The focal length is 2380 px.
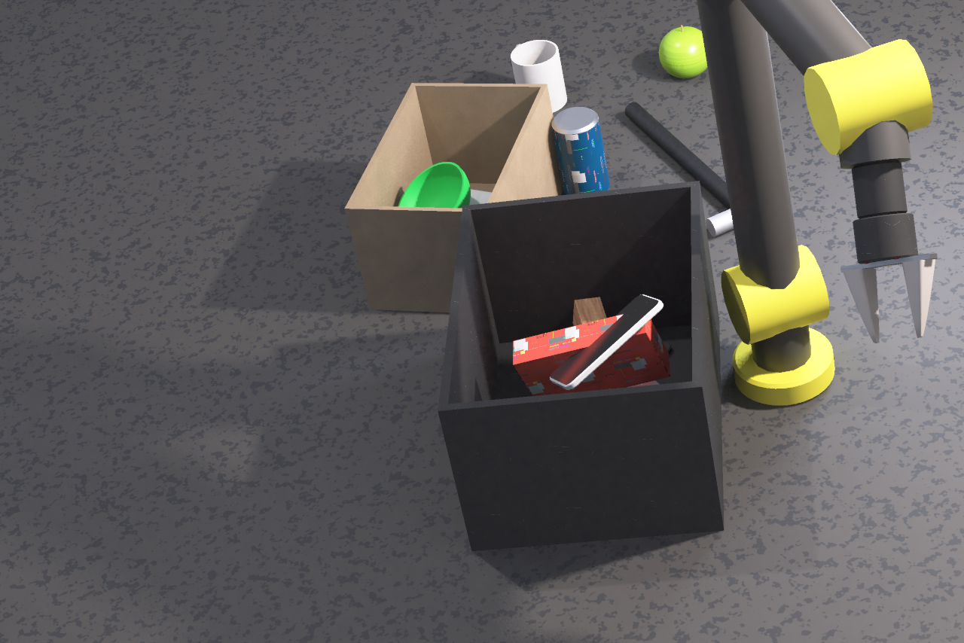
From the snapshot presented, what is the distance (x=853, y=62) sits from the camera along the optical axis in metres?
2.450

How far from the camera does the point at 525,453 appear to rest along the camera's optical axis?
2.726 m

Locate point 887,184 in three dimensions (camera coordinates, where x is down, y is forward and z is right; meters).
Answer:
(-0.141, 2.449, 0.417)

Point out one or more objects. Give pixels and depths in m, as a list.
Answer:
- box (613, 373): 2.865 m
- hammer (687, 163): 3.346 m

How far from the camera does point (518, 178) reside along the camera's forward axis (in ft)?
10.464

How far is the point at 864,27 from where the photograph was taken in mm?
3586

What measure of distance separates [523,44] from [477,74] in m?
0.144

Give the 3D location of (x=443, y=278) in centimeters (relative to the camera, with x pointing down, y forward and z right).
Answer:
(-5.7, 317.0, -5.2)

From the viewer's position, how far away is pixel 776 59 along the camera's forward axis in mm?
3558

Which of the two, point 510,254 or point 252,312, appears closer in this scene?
point 510,254

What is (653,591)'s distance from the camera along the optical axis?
2.722 meters

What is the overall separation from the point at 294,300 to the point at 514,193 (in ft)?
1.154

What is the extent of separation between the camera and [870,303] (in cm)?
247.8

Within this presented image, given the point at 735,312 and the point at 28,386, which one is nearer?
the point at 735,312

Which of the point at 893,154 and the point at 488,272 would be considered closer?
the point at 893,154

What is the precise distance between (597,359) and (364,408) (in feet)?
1.379

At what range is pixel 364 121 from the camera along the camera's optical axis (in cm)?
362.2

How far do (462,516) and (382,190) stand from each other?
56.4cm
